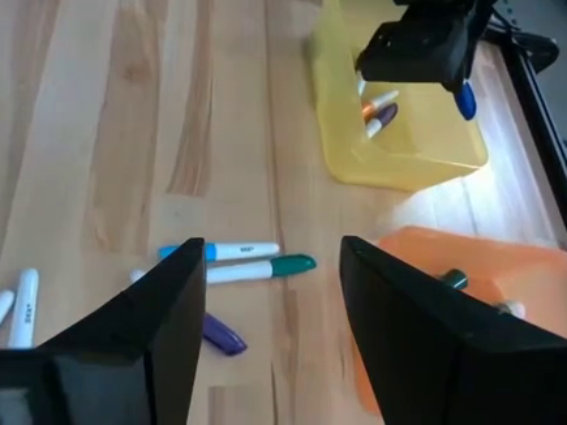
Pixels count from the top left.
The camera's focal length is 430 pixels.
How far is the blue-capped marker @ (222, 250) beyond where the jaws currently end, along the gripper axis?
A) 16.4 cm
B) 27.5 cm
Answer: A
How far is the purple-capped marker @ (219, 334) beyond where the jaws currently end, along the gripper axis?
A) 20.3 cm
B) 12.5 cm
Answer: B
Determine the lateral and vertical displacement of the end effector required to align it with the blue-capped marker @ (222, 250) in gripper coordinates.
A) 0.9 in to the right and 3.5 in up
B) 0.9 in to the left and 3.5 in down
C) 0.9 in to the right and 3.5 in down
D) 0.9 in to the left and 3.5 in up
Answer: B
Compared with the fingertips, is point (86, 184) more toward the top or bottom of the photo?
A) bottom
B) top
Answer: B
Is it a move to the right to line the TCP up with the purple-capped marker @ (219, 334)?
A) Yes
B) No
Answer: B
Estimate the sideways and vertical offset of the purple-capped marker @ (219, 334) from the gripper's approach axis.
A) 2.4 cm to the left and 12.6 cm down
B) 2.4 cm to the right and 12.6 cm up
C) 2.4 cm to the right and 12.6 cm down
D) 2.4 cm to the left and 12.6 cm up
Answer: A
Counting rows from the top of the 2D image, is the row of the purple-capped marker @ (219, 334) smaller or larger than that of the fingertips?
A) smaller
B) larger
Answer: B
